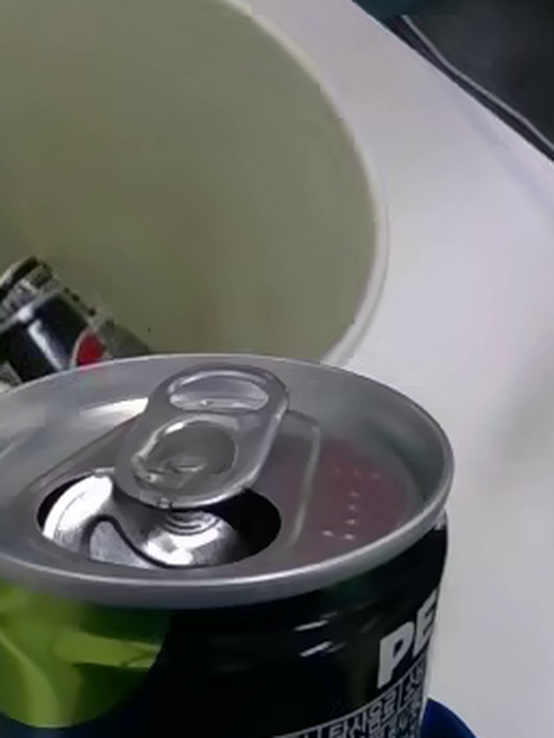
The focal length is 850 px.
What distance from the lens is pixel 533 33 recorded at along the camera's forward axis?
2344 mm

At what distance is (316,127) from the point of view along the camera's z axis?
1.176 ft

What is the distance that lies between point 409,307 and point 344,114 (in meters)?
0.292

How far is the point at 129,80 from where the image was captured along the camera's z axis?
0.385 m

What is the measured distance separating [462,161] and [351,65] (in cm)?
12.1

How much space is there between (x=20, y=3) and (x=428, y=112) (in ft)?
1.508

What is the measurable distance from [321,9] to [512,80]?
1.643 m

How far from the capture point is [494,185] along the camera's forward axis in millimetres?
725

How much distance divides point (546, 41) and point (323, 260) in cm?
225.0

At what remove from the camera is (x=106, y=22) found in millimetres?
359

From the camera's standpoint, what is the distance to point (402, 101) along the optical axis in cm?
72.4

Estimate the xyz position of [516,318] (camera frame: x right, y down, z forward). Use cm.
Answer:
(18.2, -3.7, 66.6)

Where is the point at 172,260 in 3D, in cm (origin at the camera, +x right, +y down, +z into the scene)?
(-5.7, -5.8, 45.8)

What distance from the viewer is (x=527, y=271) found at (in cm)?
69.5

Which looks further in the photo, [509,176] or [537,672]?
[509,176]

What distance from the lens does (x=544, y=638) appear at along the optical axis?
1.802ft

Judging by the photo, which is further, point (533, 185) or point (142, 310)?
point (533, 185)

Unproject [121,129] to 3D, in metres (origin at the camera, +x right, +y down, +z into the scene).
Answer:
(-0.075, -0.114, 0.408)

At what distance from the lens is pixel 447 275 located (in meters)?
0.655

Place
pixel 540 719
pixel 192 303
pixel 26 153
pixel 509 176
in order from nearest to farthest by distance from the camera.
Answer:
1. pixel 26 153
2. pixel 192 303
3. pixel 540 719
4. pixel 509 176

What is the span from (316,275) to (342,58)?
0.410 meters

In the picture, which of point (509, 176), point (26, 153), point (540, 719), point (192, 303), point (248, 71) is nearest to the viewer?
point (248, 71)

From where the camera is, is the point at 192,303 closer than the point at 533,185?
Yes
